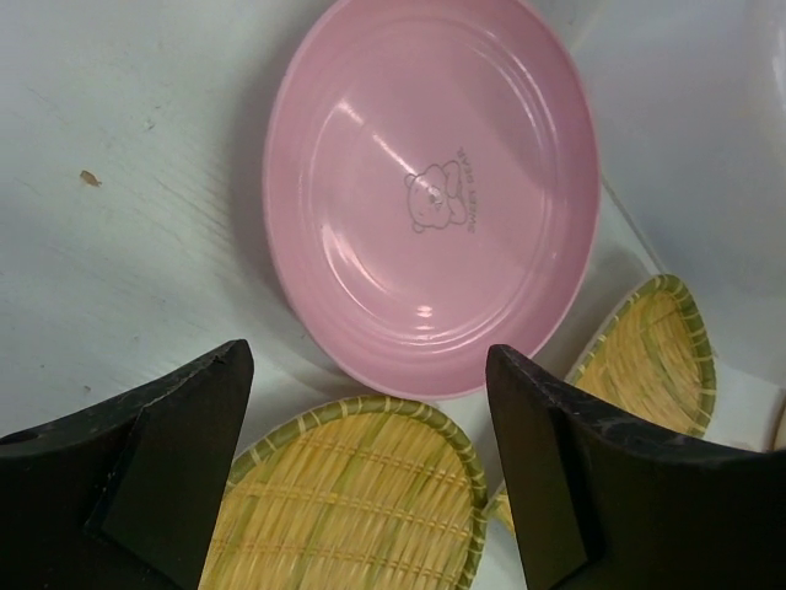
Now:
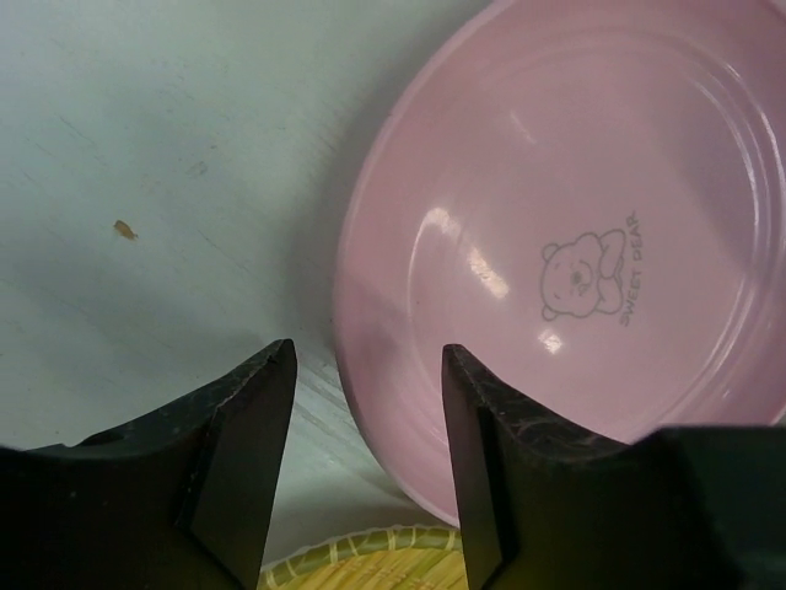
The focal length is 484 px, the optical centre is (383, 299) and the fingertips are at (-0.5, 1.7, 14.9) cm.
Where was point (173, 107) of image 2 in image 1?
[121, 76]
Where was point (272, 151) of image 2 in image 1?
[203, 109]
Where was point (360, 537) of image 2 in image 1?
[319, 409]
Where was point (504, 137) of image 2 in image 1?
[362, 98]
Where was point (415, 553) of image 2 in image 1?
[363, 421]
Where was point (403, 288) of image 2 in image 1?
[310, 215]
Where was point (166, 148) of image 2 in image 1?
[119, 109]
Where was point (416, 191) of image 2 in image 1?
[308, 140]
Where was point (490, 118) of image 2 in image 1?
[349, 84]
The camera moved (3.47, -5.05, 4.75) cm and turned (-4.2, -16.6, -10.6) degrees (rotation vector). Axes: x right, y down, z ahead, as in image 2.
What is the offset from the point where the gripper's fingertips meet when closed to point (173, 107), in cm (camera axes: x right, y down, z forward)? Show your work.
Same point in image 1: (121, 76)
Lens distortion: small
Corrected for the turn = (121, 76) rotated by (4.2, 16.6, 10.6) degrees = (319, 25)
Disparity in x = 319 - 173 = 146 px
Pixels from centre = 319 - 383 = -64 px
Depth = (focal length * move right - pixels from centre * move ahead) / disparity = (484 * 3.47 - (-64) * 4.75) / 146 = (1679.48 - (-304)) / 146 = 1983.48 / 146 = 13.6 cm
Right of the camera = (x - centre x) * depth / focal length = (173 - 383) * 13.6 / 484 = -5.9 cm
Down from the camera = (y - centre y) * depth / focal length = (107 - 299) * 13.6 / 484 = -5.4 cm
From the fingertips = (right, down, depth) - fingertips = (-5.9, -5.4, 13.6) - (-0.5, 1.7, 14.9) = (-5.4, -7.1, -1.3) cm
Would the fingertips close on that exact spot? no
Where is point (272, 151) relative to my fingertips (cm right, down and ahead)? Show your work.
Same point in image 1: (203, 109)
Lens distortion: small
Corrected for the turn = (203, 109) rotated by (4.2, 16.6, 10.6) degrees = (386, 61)
Disparity in x = 386 - 272 = 114 px
Pixels from centre = 386 - 383 = 3 px
Depth = (focal length * move right - pixels from centre * move ahead) / disparity = (484 * 3.47 - 3 * 4.75) / 114 = (1679.48 - 14.25) / 114 = 1665.23 / 114 = 14.6 cm
Right of the camera = (x - centre x) * depth / focal length = (272 - 383) * 14.6 / 484 = -3.3 cm
Down from the camera = (y - centre y) * depth / focal length = (151 - 299) * 14.6 / 484 = -4.5 cm
From the fingertips = (right, down, depth) - fingertips = (-3.3, -4.5, 14.6) - (-0.5, 1.7, 14.9) = (-2.8, -6.2, -0.3) cm
Would the fingertips close on that exact spot? no
